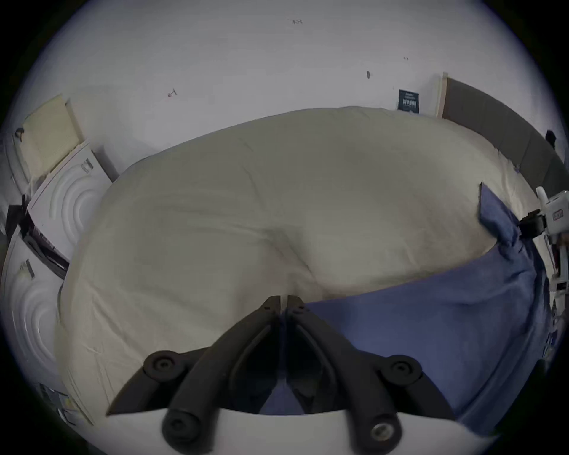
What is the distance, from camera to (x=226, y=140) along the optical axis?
51.3 cm

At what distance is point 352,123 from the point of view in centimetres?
47.0

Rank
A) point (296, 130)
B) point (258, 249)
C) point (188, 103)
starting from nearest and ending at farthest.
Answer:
1. point (258, 249)
2. point (296, 130)
3. point (188, 103)

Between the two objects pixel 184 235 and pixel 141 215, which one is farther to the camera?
pixel 141 215

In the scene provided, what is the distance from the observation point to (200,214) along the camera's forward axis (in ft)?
0.851

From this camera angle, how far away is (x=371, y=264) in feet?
0.559

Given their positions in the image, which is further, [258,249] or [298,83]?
[298,83]

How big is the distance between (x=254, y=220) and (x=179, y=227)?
0.137 m

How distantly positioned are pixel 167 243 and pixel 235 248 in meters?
0.130

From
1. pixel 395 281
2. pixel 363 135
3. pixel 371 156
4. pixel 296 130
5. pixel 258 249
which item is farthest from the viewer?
pixel 296 130

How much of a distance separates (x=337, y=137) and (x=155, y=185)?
52.9 centimetres

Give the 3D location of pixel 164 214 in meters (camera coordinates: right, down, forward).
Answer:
(-0.239, -0.028, 0.280)

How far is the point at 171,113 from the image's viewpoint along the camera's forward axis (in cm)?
59.3

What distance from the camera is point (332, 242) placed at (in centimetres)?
19.6

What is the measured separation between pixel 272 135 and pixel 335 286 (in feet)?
1.513

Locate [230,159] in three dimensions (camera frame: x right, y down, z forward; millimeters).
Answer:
(-136, -173, 386)

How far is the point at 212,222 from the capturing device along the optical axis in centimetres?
24.2

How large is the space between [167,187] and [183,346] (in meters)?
0.373

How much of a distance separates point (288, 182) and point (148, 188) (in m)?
0.435

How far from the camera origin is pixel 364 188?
24.8 cm

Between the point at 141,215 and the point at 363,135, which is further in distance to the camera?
the point at 363,135

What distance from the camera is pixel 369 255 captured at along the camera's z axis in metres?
0.177

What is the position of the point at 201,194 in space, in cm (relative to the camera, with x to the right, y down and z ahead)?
(-16.1, -6.5, 29.7)
